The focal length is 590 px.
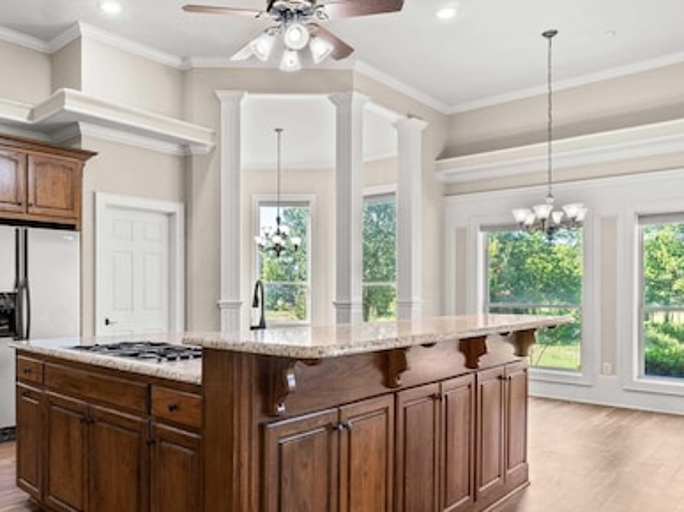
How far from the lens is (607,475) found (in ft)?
13.6

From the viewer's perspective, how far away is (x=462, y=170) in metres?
7.47

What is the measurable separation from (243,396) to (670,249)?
19.4ft

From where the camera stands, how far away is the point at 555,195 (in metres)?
7.01

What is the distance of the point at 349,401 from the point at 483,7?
4.05m

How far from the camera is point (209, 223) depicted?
5.78 m

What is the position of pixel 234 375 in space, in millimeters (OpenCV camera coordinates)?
(-351, 386, 1850)

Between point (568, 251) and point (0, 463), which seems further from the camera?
point (568, 251)

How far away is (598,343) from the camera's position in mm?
6756

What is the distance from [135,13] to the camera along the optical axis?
15.8 ft

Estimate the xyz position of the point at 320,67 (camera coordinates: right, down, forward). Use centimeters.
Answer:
(-24, -187, 593)

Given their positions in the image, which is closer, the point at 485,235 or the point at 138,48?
the point at 138,48

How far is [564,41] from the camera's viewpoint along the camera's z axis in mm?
5925

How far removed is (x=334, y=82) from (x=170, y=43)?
1639 millimetres

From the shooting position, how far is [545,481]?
3967 mm

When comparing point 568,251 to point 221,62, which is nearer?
point 221,62

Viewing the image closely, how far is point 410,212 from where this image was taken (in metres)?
6.97

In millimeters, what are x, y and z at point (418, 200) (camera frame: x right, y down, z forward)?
(846, -638, 7024)

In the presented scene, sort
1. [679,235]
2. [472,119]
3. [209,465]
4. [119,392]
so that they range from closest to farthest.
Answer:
[209,465] → [119,392] → [679,235] → [472,119]

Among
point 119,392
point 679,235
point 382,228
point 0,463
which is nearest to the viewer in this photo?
point 119,392

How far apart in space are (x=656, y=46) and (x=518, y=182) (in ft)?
6.03

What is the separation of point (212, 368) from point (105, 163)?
397 cm

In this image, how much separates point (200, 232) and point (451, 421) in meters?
3.61
